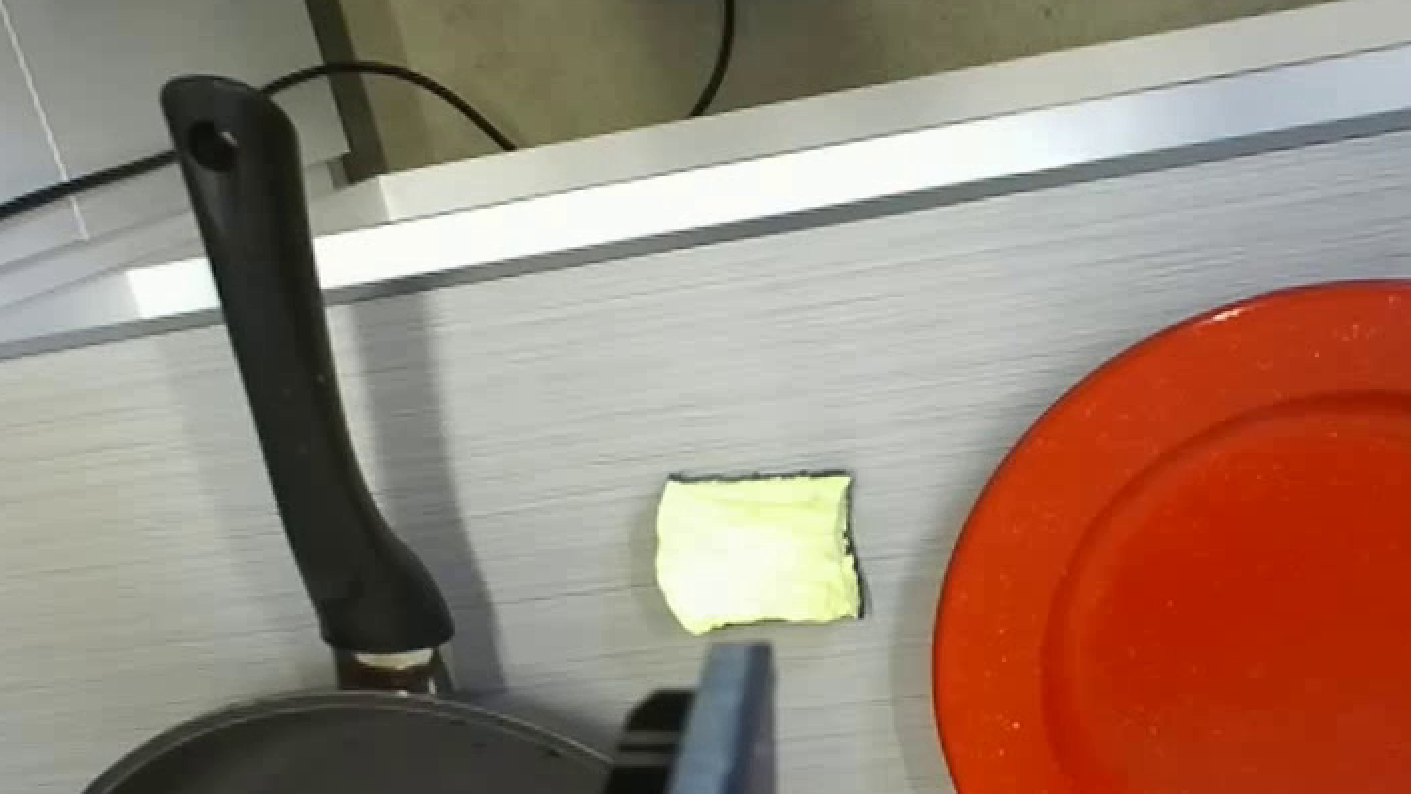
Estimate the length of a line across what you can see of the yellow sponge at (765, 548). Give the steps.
Physical span ~ 6.6 cm
Edge pixels: (658, 558), (848, 541)
Span in the image = sqrt((848 - 658)**2 + (558 - 541)**2) = 191 px
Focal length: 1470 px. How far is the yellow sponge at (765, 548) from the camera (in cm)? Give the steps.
Distance = focal length * physical span / span in the image = 1470 * 6.6 / 191 = 50.8 cm
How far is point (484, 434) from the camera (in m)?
0.492
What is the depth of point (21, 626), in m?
0.547
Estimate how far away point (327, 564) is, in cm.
44.1
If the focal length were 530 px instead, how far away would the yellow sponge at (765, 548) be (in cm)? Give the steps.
Distance = focal length * physical span / span in the image = 530 * 6.6 / 191 = 18.3 cm
